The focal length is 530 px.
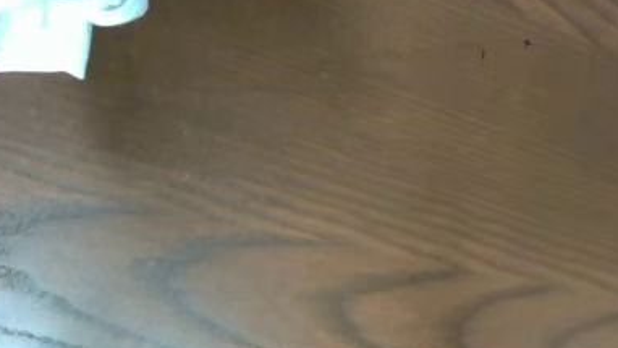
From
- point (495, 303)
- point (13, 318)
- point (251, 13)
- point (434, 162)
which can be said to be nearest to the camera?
point (13, 318)

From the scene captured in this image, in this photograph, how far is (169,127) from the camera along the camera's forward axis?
28.9 cm

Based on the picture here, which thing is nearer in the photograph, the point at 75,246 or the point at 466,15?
the point at 75,246

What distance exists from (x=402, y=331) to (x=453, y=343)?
1.78 inches

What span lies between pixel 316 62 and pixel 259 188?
0.270ft

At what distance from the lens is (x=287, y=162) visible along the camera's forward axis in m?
0.315

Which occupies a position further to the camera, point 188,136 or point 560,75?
point 560,75

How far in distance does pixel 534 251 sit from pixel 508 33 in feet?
0.514

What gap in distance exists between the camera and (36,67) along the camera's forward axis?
0.853 ft

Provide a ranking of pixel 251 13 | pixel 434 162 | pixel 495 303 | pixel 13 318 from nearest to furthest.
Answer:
pixel 13 318 → pixel 251 13 → pixel 434 162 → pixel 495 303

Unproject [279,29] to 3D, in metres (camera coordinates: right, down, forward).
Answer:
(-0.018, -0.082, 0.311)

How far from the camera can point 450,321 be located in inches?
14.29

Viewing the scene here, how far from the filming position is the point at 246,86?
305 mm

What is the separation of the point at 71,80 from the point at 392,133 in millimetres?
189

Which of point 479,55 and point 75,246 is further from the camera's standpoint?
point 479,55

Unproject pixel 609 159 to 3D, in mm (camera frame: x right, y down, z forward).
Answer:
(230, -11, 411)

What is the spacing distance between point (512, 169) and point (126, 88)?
10.29 inches

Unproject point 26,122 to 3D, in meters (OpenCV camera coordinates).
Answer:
(-0.143, -0.026, 0.263)

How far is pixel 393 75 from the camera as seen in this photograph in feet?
1.111

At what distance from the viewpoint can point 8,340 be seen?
0.262 m

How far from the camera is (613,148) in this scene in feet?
1.351

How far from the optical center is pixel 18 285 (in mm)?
263

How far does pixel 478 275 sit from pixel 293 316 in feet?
0.456
